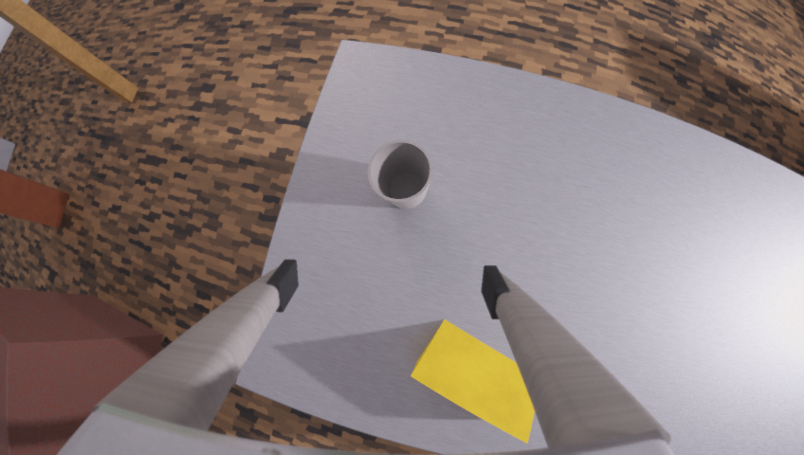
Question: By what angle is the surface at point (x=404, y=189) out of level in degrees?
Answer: 0°

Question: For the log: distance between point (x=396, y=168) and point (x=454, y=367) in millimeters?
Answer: 239 millimeters

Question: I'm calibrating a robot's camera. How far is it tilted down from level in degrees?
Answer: 78°

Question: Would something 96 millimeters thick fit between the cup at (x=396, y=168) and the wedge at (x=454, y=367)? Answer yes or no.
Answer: yes

